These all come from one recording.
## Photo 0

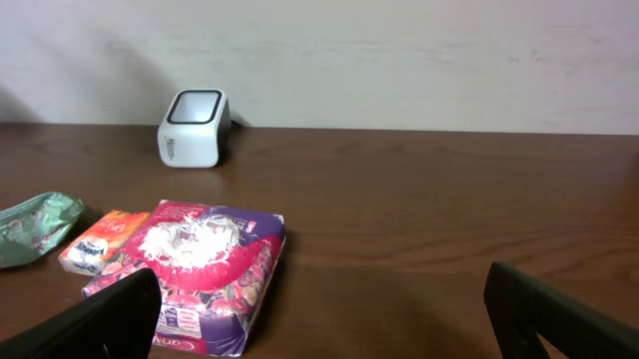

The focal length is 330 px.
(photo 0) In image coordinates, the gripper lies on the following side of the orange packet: right.
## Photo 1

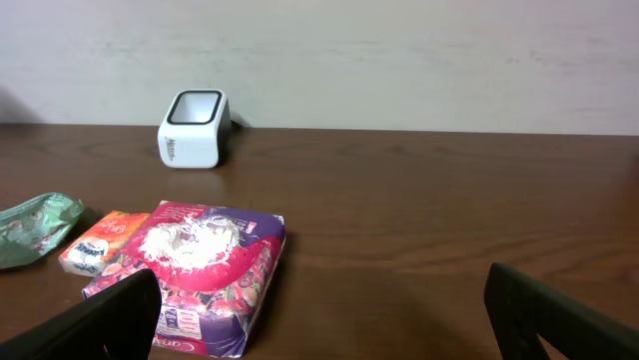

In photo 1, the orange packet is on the left.
